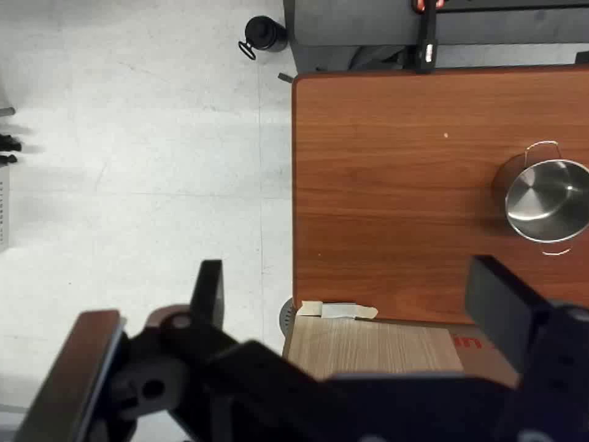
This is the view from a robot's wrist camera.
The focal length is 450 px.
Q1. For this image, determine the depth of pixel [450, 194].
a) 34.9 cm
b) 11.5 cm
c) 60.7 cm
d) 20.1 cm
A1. c)

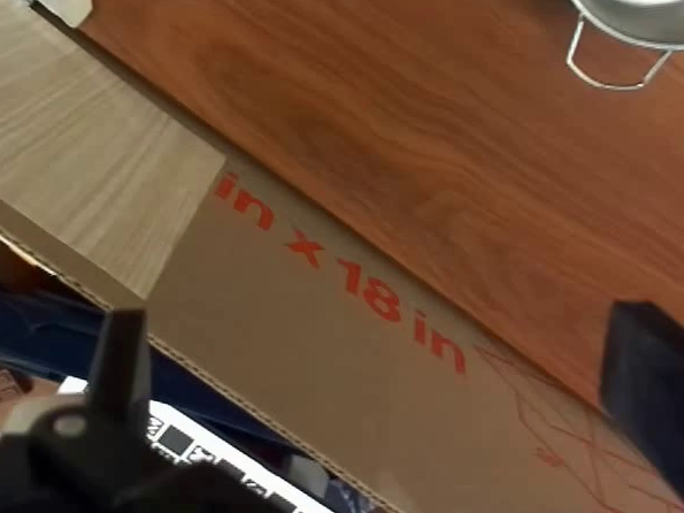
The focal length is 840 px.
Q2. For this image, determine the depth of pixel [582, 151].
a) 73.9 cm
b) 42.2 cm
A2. b)

